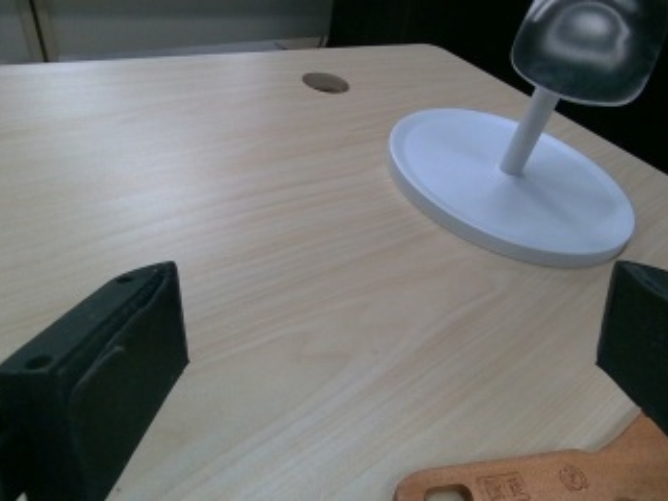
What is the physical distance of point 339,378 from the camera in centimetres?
21.3

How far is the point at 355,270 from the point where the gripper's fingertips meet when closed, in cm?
15.5

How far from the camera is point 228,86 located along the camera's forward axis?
0.416 metres

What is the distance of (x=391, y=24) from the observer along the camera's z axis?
4.490ft

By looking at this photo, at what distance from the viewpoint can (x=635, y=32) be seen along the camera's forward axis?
248mm

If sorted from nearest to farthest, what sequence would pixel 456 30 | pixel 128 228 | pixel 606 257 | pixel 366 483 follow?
pixel 366 483 < pixel 128 228 < pixel 606 257 < pixel 456 30

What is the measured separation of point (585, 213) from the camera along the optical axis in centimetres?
34.3

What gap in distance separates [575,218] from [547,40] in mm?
134

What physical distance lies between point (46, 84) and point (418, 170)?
0.299m

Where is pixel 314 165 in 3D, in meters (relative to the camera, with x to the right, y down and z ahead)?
(-0.015, -0.064, 0.344)

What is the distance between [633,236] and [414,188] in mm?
185

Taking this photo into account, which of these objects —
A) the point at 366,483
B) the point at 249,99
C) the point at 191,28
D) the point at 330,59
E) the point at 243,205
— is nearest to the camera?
the point at 366,483

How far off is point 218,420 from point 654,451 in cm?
19.9

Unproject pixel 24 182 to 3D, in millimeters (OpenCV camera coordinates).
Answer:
(-185, -41, 274)

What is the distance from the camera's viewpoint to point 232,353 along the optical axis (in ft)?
0.700

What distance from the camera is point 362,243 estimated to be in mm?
287

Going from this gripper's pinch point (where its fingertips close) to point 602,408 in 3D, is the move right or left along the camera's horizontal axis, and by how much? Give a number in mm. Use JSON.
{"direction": "right", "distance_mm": 124}

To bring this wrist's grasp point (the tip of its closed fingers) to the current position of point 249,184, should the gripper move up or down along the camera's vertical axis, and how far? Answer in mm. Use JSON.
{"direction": "up", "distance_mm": 52}

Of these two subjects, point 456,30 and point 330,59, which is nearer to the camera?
point 330,59

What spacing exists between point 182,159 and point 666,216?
15.96 inches

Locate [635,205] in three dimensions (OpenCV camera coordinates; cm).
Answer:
(26.6, -3.9, 38.9)

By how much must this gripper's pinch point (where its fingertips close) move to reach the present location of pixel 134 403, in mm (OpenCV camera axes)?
(-45, 17, -39)

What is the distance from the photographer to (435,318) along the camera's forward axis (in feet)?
0.825

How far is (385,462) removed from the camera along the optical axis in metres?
0.187

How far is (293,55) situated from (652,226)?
1.289 feet

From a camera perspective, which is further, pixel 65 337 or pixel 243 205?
pixel 243 205
